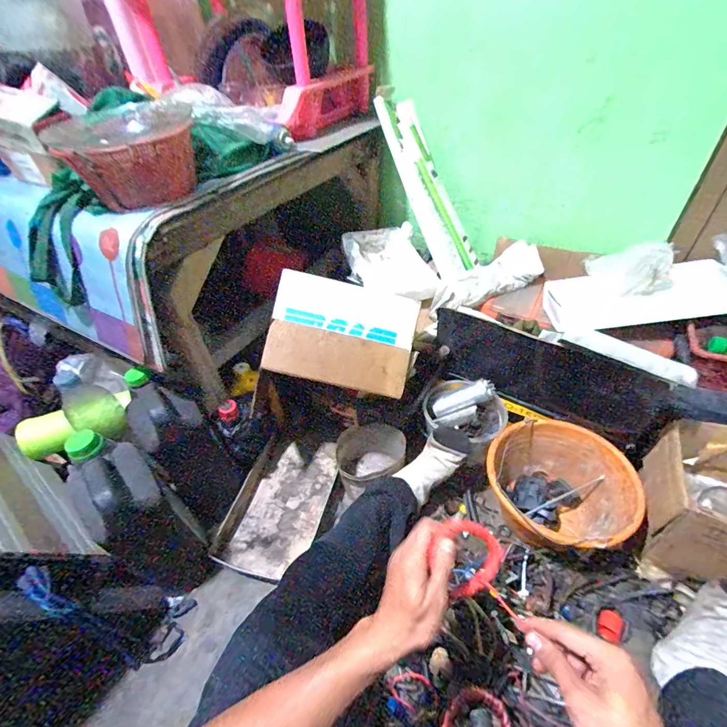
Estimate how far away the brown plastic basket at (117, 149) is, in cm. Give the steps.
Opposite edges: (41, 141), (192, 142)
True size: about 24.4 cm
Apparent size = sqrt((192 - 41)^2 + (142 - 141)^2) = 151 px
Focal length: about 380 px
Depth = focal length * true size / apparent size = 380 * 24.4 / 151 = 61.4 cm
